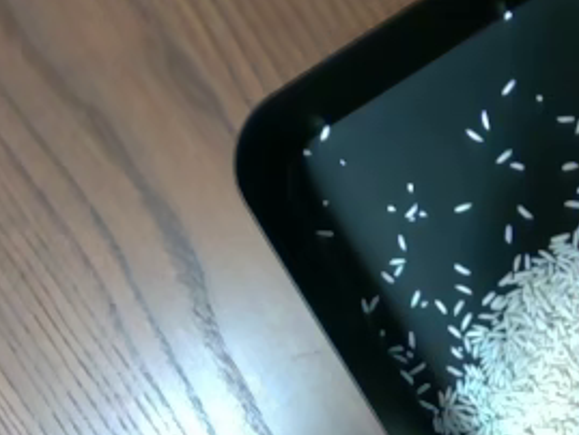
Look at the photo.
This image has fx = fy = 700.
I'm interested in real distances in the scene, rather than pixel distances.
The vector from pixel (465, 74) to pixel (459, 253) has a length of 66 millimeters.
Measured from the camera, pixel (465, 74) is 256 millimeters away.
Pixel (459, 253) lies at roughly 254 millimeters from the camera.
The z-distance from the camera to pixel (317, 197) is 267 millimeters.
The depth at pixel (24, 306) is 294 millimeters.
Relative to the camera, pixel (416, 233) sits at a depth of 258 millimeters.
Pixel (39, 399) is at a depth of 291 millimeters.
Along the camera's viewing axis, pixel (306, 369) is 269 millimeters out.
